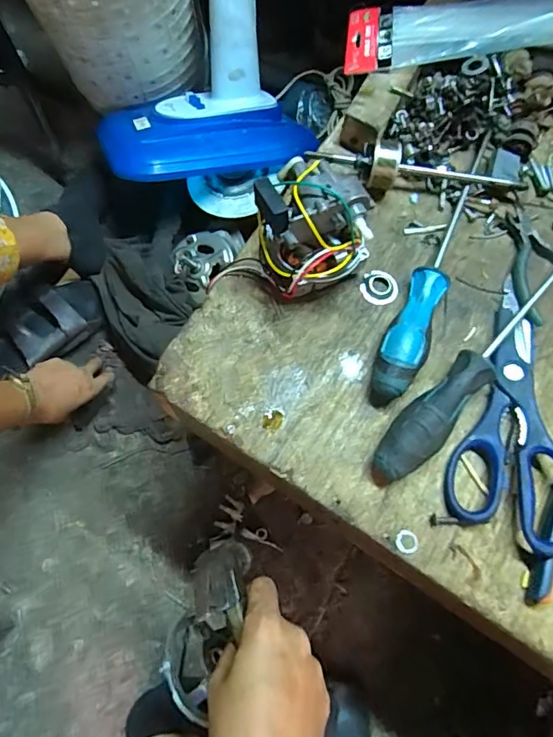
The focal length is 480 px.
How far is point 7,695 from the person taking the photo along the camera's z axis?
23.32 inches

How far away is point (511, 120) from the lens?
0.456 m

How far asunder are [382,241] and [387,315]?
7.3 centimetres

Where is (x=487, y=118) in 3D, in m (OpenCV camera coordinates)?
(0.204, -0.245, 0.451)

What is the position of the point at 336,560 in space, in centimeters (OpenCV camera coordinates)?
(7.3, 23.6, 65.0)

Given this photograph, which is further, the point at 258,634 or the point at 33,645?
the point at 33,645

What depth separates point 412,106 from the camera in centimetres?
43.2

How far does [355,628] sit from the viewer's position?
62.6cm

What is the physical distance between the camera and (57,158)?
0.780 metres

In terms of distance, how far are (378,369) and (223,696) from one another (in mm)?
230

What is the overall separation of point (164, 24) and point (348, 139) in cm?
38.7

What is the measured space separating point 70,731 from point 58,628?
0.104 metres

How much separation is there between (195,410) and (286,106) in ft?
1.999

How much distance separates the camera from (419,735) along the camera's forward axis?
0.596 meters

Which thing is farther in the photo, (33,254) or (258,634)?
(33,254)

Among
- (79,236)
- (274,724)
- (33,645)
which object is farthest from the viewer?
(79,236)

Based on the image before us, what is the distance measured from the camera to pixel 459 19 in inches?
17.13

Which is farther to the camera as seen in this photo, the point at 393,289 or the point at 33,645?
the point at 33,645

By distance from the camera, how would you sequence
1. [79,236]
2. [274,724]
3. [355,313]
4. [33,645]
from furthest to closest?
[79,236]
[33,645]
[355,313]
[274,724]

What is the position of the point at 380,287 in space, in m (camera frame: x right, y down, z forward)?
(0.087, -0.072, 0.408)

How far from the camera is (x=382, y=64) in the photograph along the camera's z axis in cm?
43.9

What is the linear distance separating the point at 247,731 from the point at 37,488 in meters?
0.479

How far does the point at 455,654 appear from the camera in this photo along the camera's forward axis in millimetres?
618
